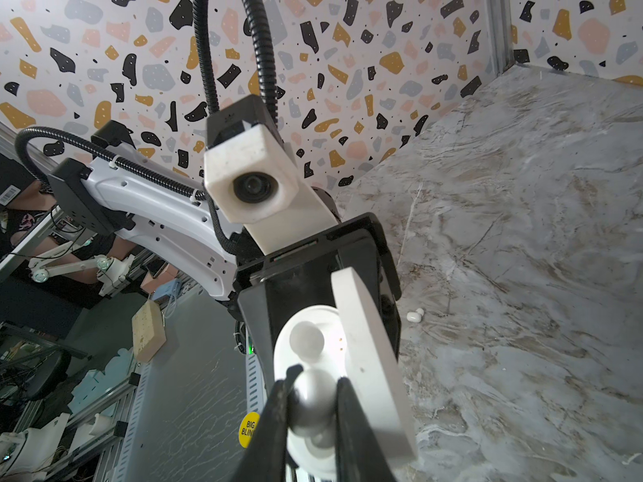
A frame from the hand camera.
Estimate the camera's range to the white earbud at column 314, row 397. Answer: 0.083 metres
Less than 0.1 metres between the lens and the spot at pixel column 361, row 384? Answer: yep
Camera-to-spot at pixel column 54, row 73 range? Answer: 0.511 metres
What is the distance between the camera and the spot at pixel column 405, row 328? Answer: 0.439 metres
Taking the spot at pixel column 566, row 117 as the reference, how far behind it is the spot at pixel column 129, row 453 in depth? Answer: 0.080 metres
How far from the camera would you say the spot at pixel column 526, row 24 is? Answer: 0.613 metres
